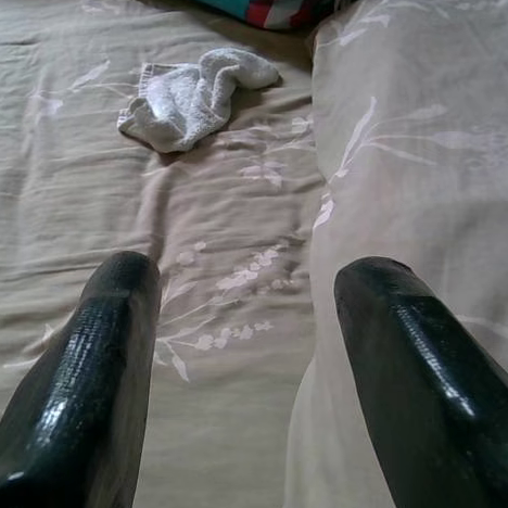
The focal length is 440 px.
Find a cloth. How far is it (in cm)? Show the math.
Location: (193, 96)
Edge pixels: (133, 137), (241, 49)
Size in pixels = √((241 − 133)² + (137 − 49)²) = 139 px
Physical size ≈ 18.4 cm
Depth = focal length × physical size / size in pixels = 440 × 18.4 / 139 = 58.2 cm
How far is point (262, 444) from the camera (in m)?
0.32
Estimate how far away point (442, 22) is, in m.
0.43
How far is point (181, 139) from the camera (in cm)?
50.9
